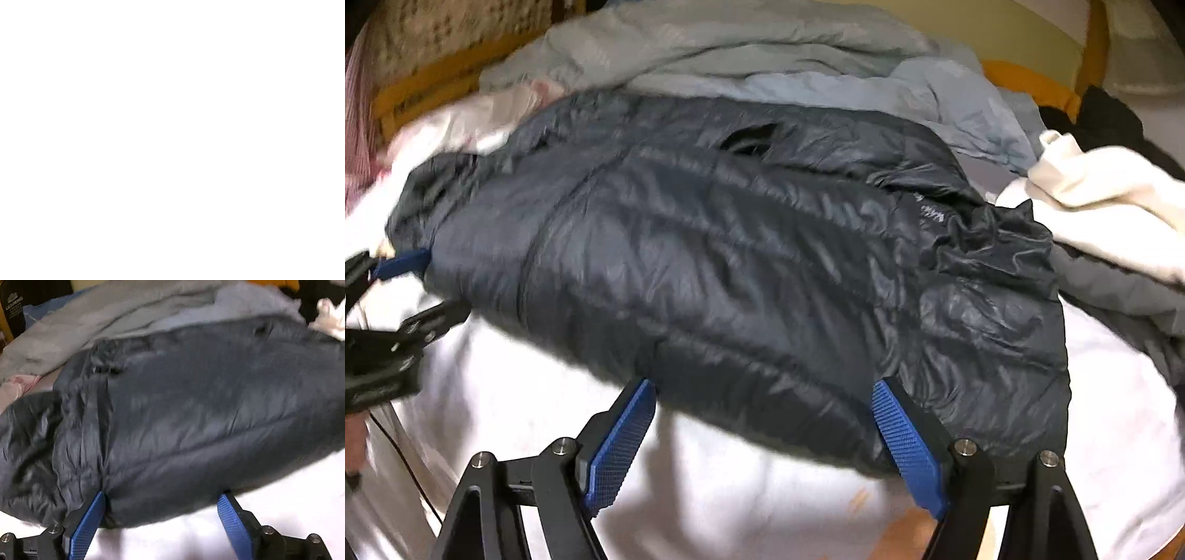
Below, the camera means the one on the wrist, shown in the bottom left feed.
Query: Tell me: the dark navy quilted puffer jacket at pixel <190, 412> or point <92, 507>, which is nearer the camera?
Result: point <92, 507>
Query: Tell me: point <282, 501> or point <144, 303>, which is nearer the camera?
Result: point <282, 501>
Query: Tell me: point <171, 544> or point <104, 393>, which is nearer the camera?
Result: point <171, 544>
